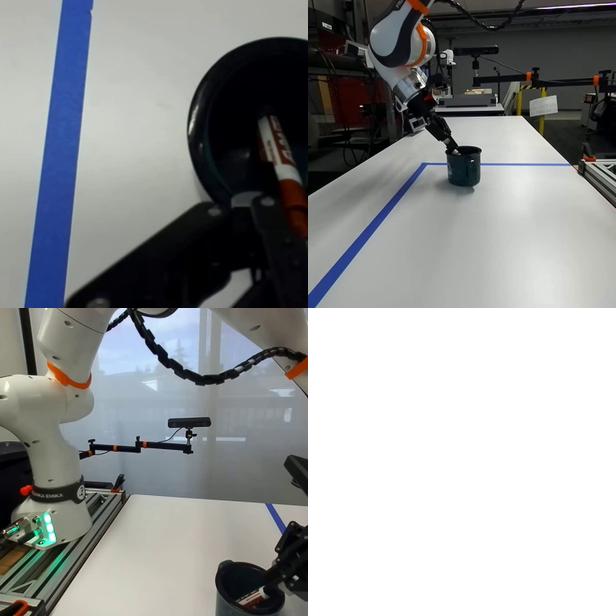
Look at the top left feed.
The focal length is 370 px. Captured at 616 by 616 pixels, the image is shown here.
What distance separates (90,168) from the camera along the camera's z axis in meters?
0.274

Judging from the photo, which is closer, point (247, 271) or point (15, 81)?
point (247, 271)

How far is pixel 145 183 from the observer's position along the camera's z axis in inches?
10.53

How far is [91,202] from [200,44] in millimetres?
144

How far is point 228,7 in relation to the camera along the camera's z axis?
295 millimetres

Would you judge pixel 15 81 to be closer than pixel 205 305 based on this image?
No

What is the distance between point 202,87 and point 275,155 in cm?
5.1

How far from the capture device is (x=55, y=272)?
0.260m

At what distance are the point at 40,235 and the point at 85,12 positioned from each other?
6.74 inches

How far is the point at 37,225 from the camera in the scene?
26.8 cm

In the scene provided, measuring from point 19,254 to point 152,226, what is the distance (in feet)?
0.286

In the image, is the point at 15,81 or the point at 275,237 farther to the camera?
the point at 15,81

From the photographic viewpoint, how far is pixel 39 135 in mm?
284

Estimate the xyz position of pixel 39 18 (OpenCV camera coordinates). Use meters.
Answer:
(-0.086, -0.106, 0.306)

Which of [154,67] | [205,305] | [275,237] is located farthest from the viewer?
[154,67]

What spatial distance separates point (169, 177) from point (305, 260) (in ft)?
0.598

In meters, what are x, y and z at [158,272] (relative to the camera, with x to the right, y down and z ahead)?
(0.001, 0.029, 0.095)

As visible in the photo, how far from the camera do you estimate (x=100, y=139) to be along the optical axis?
278mm

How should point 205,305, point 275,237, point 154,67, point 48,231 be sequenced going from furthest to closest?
1. point 154,67
2. point 48,231
3. point 205,305
4. point 275,237

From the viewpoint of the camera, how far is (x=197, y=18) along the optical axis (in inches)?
11.61

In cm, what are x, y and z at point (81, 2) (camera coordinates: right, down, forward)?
(-5.6, -12.0, 30.7)

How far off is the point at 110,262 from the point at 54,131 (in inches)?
3.96

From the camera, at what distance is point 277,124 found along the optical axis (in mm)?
209
